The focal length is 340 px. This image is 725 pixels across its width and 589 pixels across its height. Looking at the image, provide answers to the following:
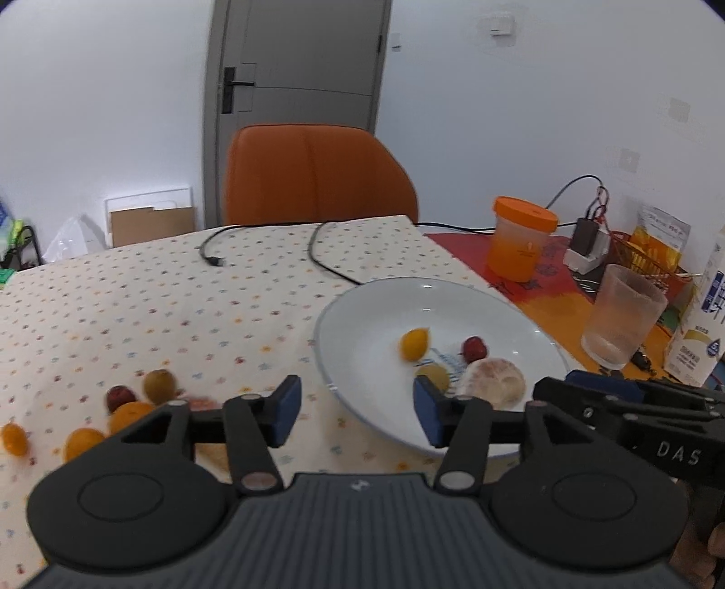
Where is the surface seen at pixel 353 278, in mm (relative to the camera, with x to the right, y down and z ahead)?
(-8, -28, 393)

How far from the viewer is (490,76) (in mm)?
900

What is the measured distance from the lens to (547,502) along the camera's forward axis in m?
0.048

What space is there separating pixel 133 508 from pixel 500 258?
1.637 feet

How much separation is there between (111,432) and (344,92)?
175.8 centimetres

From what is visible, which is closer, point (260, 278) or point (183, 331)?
point (183, 331)

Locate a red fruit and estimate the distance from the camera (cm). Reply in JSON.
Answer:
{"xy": [474, 348], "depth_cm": 27.5}

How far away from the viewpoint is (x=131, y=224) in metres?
1.317

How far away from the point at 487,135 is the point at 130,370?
1172mm

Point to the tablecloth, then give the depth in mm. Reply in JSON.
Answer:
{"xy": [136, 308], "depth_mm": 299}

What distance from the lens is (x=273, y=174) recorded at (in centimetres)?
58.1

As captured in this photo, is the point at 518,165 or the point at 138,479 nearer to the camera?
the point at 138,479

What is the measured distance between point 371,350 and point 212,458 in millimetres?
155

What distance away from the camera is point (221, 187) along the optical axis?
149.7 centimetres

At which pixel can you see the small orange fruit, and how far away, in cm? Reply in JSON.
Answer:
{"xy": [413, 343], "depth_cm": 27.2}

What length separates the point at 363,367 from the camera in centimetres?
26.3

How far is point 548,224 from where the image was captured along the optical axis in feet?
1.336

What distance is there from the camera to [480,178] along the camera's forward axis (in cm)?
107.9

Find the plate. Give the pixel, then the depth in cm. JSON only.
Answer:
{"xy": [363, 317], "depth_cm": 29.4}

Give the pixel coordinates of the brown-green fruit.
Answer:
(434,375)

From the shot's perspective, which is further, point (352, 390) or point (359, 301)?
point (359, 301)

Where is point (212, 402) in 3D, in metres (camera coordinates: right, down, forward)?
(-0.097, 0.065, 0.199)
